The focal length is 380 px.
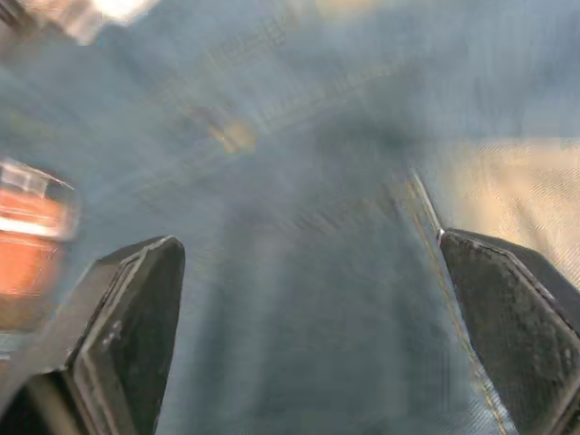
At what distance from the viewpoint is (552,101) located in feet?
0.59

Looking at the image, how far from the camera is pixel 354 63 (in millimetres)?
253

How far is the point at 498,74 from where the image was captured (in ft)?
0.65

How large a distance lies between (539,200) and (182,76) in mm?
267

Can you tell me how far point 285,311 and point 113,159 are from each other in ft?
0.61

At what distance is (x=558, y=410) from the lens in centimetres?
6.3

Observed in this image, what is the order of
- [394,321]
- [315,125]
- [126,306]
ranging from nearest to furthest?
[126,306]
[394,321]
[315,125]

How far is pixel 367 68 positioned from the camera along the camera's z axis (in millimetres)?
247

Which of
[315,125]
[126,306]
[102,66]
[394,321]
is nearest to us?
[126,306]

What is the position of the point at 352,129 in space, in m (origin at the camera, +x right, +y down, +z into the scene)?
(0.038, -0.054, 0.228)

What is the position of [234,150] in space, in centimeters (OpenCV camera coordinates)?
(-3.8, -4.5, 25.0)

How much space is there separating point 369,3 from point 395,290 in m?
0.21

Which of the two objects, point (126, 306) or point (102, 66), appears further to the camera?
point (102, 66)

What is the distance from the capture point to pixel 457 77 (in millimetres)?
208

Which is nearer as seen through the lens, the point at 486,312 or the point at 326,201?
the point at 486,312

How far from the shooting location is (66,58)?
14.30 inches

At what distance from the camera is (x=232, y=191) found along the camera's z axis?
23.4cm

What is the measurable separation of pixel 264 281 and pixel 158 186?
0.366 ft

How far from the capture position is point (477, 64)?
0.678ft

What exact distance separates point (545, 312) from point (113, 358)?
7.4 cm

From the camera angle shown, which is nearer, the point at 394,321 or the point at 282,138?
the point at 394,321

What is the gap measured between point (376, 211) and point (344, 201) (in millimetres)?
19

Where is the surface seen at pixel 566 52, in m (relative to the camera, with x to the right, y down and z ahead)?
(0.142, -0.085, 0.189)
